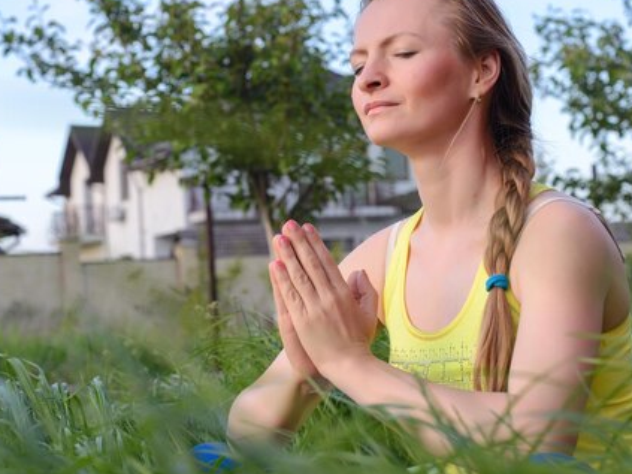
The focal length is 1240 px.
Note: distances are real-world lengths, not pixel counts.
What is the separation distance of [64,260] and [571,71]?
47.3 ft

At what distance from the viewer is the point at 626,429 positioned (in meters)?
1.19

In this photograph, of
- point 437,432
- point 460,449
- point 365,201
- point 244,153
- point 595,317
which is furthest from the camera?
point 365,201

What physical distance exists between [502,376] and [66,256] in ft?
71.0

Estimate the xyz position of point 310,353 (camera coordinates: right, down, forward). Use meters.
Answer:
(-0.01, 0.17, 1.81)

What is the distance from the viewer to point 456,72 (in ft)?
6.81

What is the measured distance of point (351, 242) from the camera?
108 ft

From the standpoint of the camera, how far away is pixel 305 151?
9.16m

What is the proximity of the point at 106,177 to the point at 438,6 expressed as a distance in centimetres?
3921

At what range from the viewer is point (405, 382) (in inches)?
66.5

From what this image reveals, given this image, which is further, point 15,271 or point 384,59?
point 15,271

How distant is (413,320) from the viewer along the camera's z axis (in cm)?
211

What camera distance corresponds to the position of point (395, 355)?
214cm

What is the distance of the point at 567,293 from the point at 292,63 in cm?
766

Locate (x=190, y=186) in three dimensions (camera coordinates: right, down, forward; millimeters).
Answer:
(-1001, -405, 9899)

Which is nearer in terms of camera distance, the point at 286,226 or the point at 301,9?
the point at 286,226

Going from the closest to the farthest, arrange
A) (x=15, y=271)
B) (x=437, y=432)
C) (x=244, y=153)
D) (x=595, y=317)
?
1. (x=437, y=432)
2. (x=595, y=317)
3. (x=244, y=153)
4. (x=15, y=271)

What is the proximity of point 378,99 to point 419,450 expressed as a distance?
91 cm

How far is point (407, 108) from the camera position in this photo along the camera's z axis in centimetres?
204

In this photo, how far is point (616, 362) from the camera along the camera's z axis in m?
1.34

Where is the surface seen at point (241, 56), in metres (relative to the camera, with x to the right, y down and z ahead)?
(-0.59, -1.43, 9.79)

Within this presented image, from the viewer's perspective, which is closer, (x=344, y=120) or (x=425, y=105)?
(x=425, y=105)

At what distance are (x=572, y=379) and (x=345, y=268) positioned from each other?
2.48 feet
